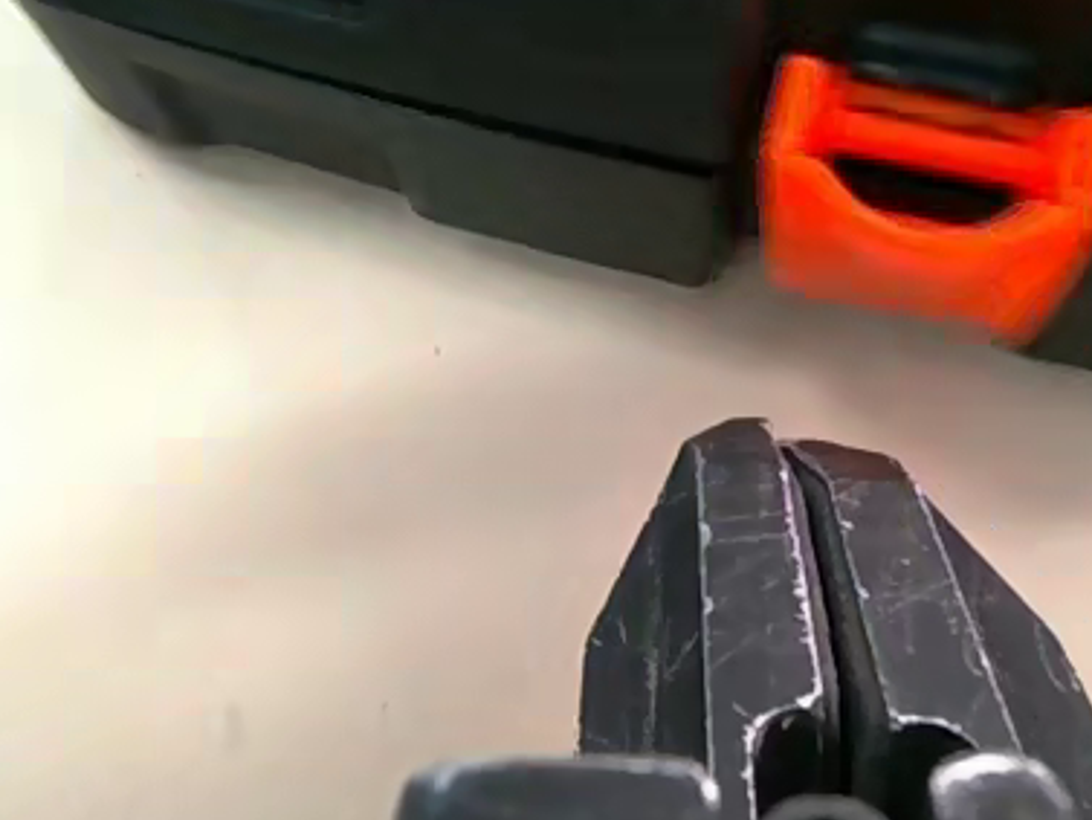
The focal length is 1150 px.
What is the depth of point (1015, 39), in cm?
10.4
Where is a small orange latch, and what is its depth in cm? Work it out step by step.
Position in the image: (997, 276)
Endpoints: (911, 312), (951, 99)
Size in pixels = sqrt((951 - 911)**2 + (312 - 99)**2) = 217 px
Real size ~ 2.0 cm
Depth = focal length * real size / size in pixels = 1150 * 2.0 / 217 = 10.6 cm
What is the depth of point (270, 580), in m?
0.127
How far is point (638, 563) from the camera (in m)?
0.075
